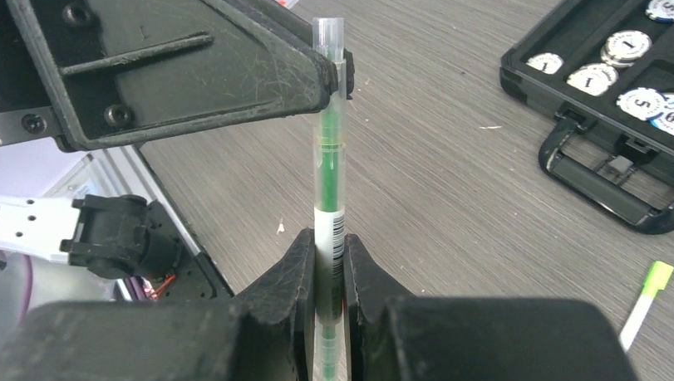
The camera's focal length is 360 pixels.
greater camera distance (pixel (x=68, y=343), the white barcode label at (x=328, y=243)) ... The white barcode label at (x=328, y=243)
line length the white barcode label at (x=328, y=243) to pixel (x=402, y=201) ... 33.1 centimetres
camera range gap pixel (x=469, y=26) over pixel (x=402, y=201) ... 7.1 centimetres
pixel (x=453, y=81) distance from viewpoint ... 48.1 centimetres
